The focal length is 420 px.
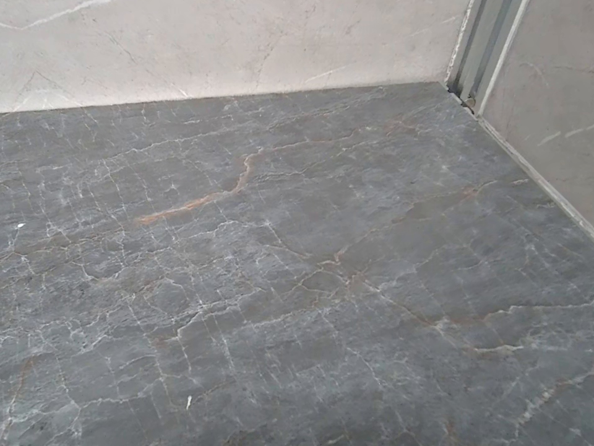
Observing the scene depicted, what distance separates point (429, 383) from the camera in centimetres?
21.6

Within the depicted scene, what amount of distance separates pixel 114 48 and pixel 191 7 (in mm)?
84

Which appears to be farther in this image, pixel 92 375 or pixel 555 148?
pixel 555 148

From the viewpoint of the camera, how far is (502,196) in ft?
1.14

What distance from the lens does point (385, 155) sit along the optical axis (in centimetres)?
37.8

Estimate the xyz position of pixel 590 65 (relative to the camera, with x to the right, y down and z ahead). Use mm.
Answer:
(231, -114, 383)

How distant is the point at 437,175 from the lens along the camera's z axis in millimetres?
360

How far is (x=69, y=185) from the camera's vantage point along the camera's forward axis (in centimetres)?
31.1

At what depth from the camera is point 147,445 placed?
0.17m

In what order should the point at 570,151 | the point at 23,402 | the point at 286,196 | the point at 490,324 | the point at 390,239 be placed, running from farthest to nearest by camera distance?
the point at 570,151, the point at 286,196, the point at 390,239, the point at 490,324, the point at 23,402

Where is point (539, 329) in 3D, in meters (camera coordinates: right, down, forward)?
(0.135, 0.058, 0.251)

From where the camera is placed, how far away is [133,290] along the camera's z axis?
0.24 m

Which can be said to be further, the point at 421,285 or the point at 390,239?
the point at 390,239

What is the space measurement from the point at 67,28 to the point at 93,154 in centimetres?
13.2

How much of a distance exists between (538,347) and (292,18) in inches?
13.70

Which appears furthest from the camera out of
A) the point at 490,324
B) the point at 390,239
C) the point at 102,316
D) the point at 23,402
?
the point at 390,239

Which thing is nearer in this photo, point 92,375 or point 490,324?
point 92,375

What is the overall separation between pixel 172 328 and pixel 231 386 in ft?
0.15

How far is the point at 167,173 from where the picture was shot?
0.33m

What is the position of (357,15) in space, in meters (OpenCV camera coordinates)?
(0.057, -0.192, 0.453)

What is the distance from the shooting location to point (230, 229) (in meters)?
0.29

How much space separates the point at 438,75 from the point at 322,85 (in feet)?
0.43

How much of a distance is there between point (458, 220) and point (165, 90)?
0.31 metres
